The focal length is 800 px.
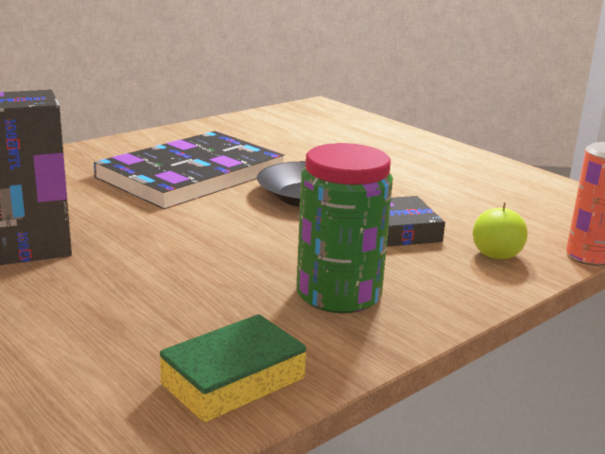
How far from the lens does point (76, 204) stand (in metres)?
1.020

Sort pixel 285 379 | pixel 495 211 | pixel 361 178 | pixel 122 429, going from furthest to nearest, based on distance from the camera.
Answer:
pixel 495 211, pixel 361 178, pixel 285 379, pixel 122 429

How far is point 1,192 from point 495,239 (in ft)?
1.751

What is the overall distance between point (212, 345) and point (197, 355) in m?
0.019

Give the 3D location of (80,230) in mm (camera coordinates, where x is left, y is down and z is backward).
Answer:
(262, 4, -951)

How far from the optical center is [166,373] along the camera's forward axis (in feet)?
2.170

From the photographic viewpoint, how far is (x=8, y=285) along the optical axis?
82.2 cm

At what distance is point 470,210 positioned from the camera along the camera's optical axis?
41.69 inches

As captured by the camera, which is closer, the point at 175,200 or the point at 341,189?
the point at 341,189

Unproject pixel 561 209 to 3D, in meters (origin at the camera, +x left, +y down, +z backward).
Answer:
(-0.348, -0.023, -1.076)

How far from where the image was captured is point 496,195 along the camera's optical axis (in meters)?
1.114

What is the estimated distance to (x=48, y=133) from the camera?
825 millimetres

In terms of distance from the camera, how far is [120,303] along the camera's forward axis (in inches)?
31.43

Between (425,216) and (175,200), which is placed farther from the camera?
(175,200)

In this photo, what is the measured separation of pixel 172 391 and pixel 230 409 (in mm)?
53

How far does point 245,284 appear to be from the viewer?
0.846 m

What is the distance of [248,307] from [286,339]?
12.0 cm
